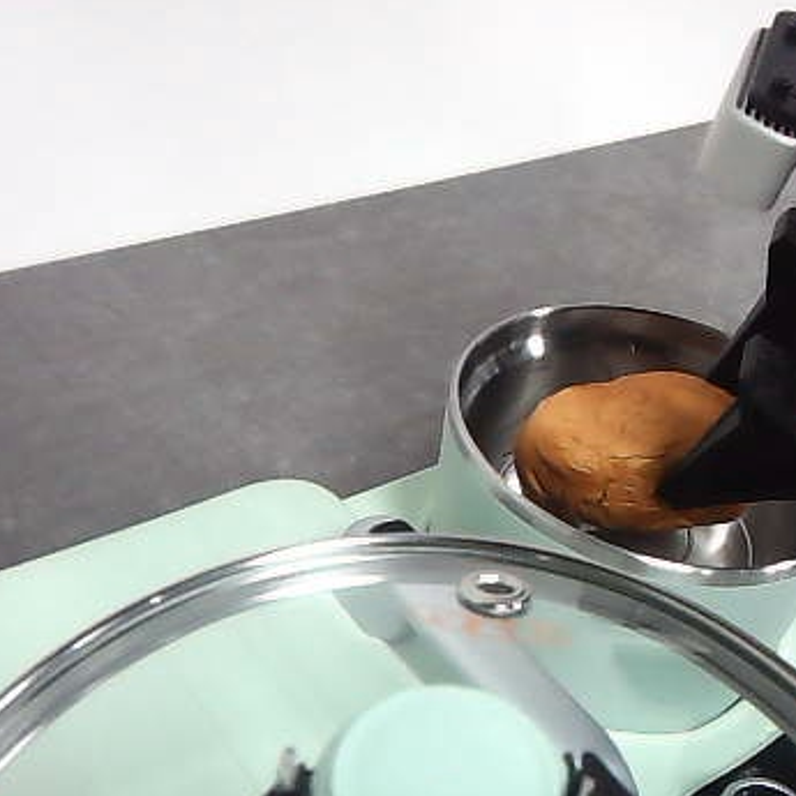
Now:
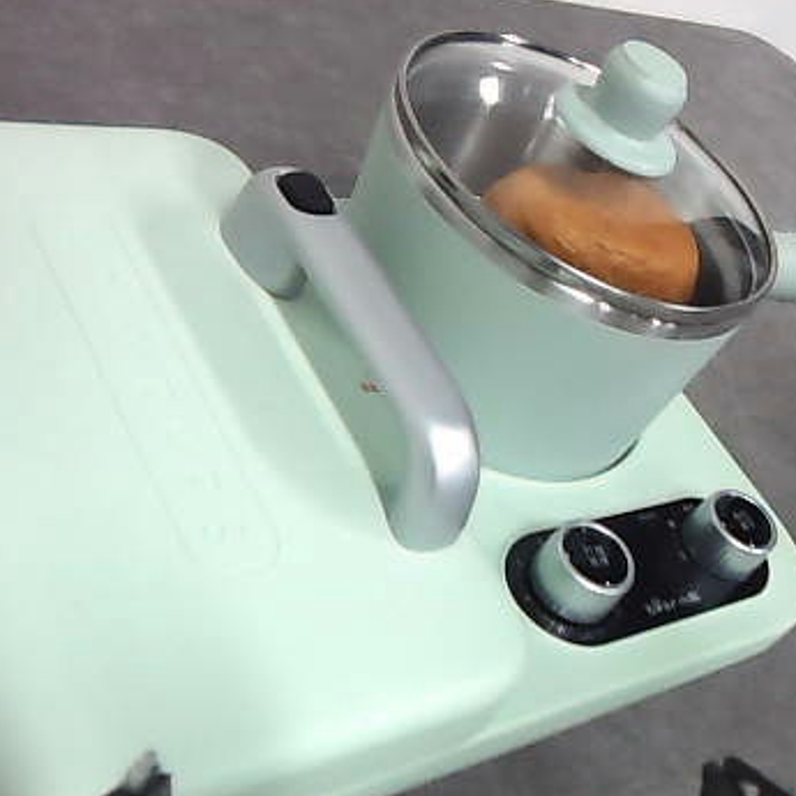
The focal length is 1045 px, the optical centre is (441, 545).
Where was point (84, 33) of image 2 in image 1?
[152, 358]
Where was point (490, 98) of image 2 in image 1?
[535, 351]
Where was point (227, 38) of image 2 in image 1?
[278, 312]
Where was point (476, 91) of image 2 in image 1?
[524, 350]
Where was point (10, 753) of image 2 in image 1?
out of view
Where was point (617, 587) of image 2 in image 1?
out of view
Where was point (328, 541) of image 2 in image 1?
out of view
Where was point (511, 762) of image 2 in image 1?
out of view
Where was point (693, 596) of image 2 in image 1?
out of view
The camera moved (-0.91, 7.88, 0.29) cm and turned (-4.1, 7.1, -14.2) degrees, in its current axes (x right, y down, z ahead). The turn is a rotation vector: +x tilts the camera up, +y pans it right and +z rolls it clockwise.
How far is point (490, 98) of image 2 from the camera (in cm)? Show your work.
Match in image 1: (535, 351)
Lens distortion: small
Corrected for the turn = (535, 351) rotated by (4.1, -7.1, 14.2) degrees = (461, 288)
Parallax in y = 288 − 98 = 190 px
Pixels from centre = 288 − 545 = -257 px
Depth = (focal length × move down − pixels from centre × move ahead) ÷ parallax = (1045 × 7.88 − (-257) × 0.29) ÷ 190 = (8234.6 − (-74.53)) ÷ 190 = 8309.13 ÷ 190 = 43.7 cm
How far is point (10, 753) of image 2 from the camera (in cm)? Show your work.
Match in image 1: out of view, so can't triangulate
Estimated depth ≈ 23.4 cm
